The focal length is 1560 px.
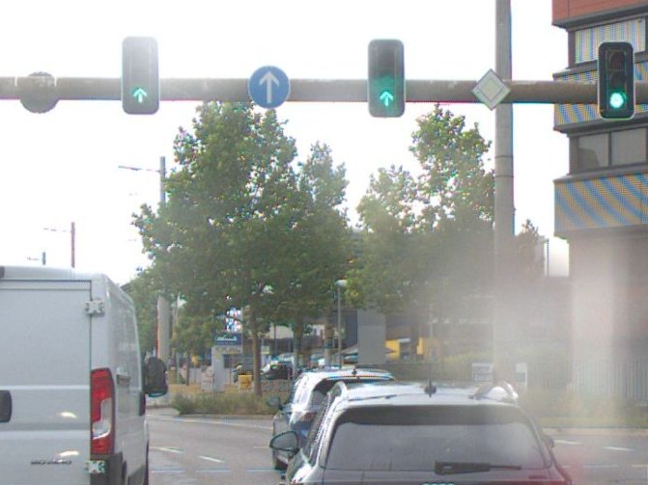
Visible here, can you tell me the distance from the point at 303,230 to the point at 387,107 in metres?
31.5

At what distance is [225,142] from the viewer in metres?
54.0

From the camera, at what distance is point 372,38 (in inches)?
877

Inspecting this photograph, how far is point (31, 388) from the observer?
11.4 metres

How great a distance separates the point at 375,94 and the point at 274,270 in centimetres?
2966

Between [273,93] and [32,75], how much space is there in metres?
3.45

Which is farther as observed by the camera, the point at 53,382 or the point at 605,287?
the point at 605,287

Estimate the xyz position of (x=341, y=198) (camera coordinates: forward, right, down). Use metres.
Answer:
(54.99, 0.64, -1.48)

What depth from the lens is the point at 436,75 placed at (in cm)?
2241

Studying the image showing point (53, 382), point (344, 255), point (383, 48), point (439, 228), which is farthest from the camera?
point (344, 255)

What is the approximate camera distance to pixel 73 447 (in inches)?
448

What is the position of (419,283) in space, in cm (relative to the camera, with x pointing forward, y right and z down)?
(4749, 291, 121)

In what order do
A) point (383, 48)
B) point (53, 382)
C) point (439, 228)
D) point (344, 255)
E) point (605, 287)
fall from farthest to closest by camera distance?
point (605, 287), point (344, 255), point (439, 228), point (383, 48), point (53, 382)

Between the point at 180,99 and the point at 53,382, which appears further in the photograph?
the point at 180,99

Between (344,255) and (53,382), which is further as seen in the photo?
(344,255)

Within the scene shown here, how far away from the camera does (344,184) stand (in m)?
54.4

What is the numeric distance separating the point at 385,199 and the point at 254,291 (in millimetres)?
8013

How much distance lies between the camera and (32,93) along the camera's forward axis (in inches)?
886

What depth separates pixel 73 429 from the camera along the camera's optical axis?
1141 centimetres

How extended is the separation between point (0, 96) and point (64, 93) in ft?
2.89

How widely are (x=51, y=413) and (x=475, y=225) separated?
1343 inches

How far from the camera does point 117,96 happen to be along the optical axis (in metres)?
22.5

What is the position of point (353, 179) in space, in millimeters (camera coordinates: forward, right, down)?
(54232, 1044, -2062)
